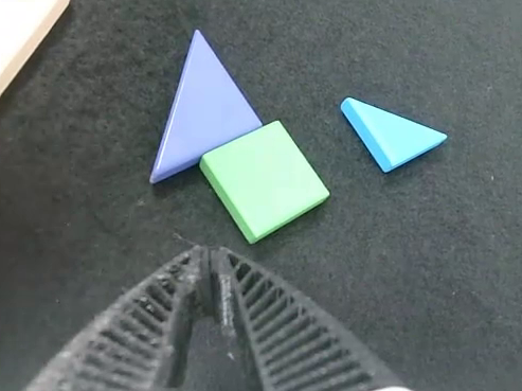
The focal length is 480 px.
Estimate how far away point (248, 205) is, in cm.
16.7
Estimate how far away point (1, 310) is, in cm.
14.3
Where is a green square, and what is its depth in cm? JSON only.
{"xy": [265, 178], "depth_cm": 17.3}
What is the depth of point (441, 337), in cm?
17.8
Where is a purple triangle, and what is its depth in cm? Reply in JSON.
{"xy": [203, 110], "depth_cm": 17.8}
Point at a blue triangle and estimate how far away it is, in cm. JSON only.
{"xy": [393, 135], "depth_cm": 19.8}
